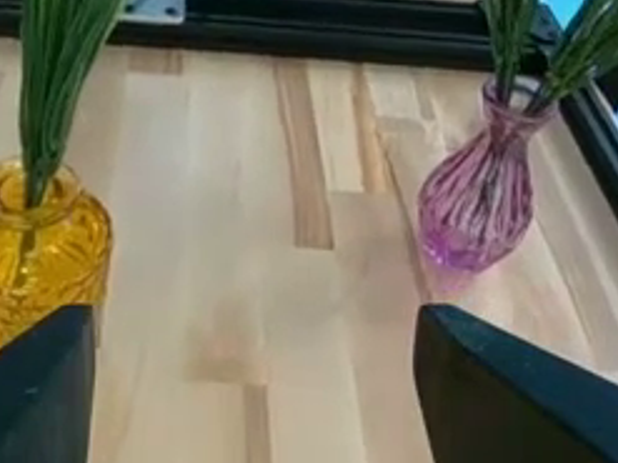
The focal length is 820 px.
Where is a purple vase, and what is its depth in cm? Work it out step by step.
Location: (479, 211)
Edge pixels: (451, 153), (531, 204)
Apparent size = √((531 − 451)² + (204 − 153)²) = 95 px
True size ≈ 5.0 cm
Depth = focal length × true size / apparent size = 820 × 5.0 / 95 = 43.2 cm
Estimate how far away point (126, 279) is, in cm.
44.4
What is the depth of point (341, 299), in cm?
44.5
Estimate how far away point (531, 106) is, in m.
0.398
